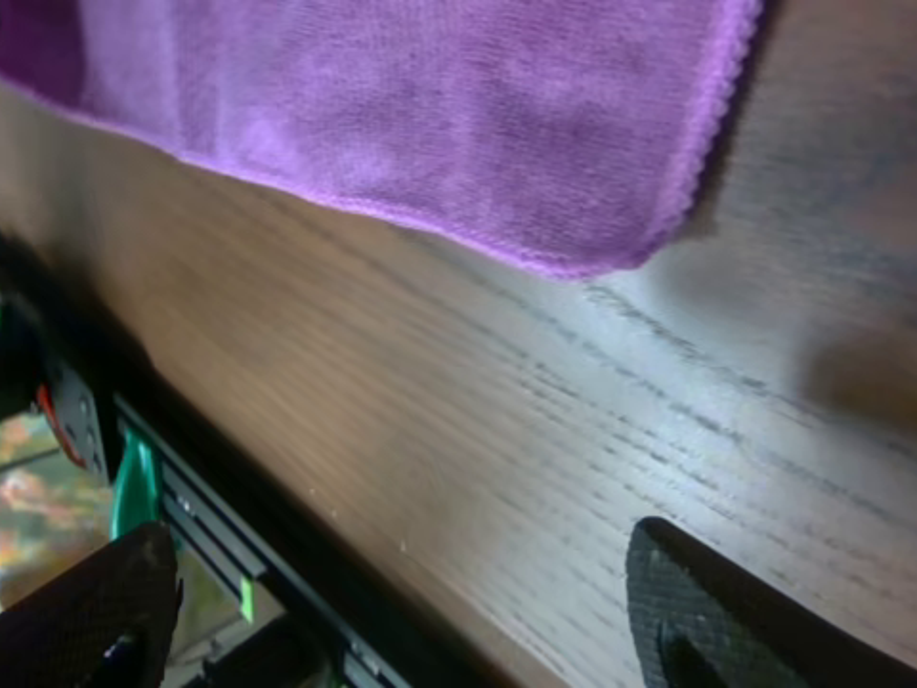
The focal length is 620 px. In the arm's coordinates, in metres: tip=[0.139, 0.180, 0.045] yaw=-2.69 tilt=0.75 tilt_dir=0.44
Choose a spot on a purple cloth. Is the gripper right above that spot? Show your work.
Purple cloth: at (499, 123)
Spot straight below the gripper: (585, 418)
Offset right in the image ≈ -0.025 m
Offset up in the image ≈ 0.060 m
Image right, in the arm's axes = (cos(yaw), sin(yaw)) = (cos(-2.69), sin(-2.69)) = (-0.900, -0.436)
Image up, in the arm's axes = (-sin(yaw), cos(yaw)) = (0.436, -0.900)
Move = offset right * image right + offset up * image up = -0.025 * (-0.900, -0.436) + 0.060 * (0.436, -0.900) = (0.049, -0.043) m
New position = tip + move = (0.139, 0.180) + (0.049, -0.043) = (0.188, 0.137) m
Distance to move = sqrt(0.049^2 + (-0.043)^2) = 0.065 m
Lined up (within 0.02 m)? 0.065 >= 0.02, so no
